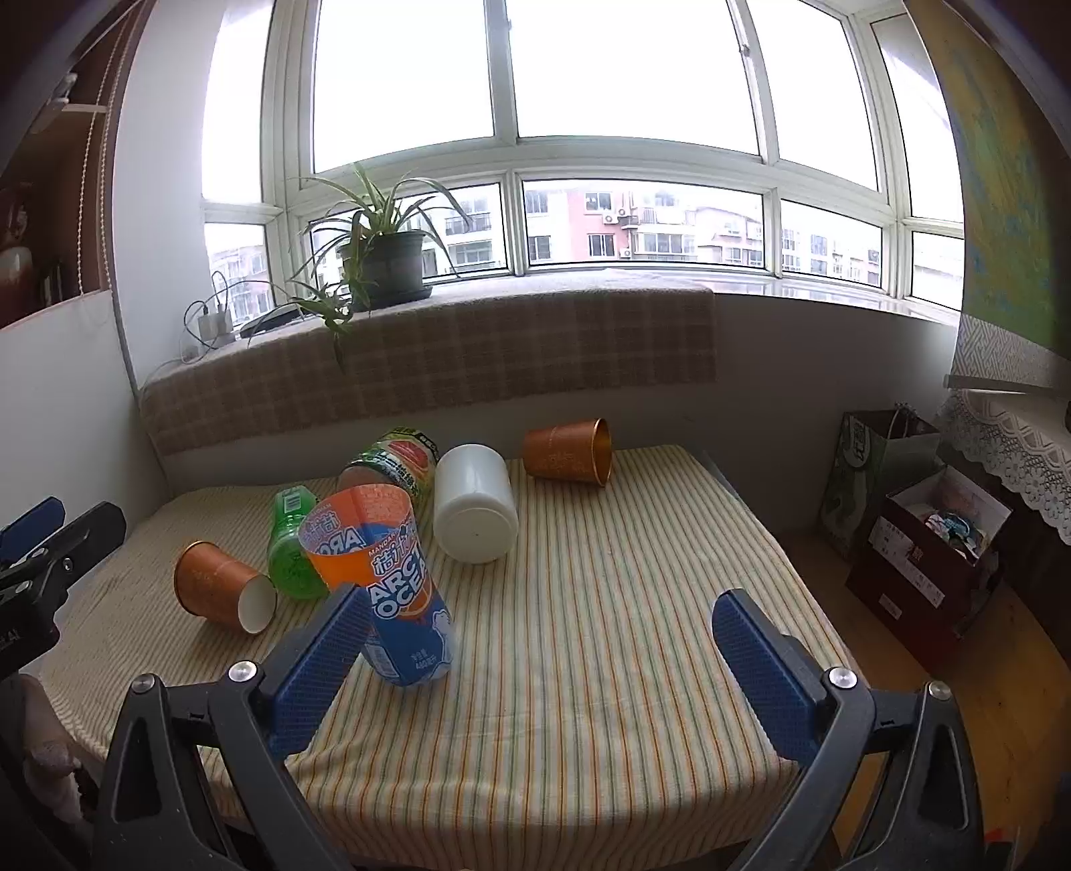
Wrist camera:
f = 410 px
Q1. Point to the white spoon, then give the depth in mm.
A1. White spoon not found.

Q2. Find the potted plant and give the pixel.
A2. column 388, row 264

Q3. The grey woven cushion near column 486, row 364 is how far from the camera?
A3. Not in this picture.

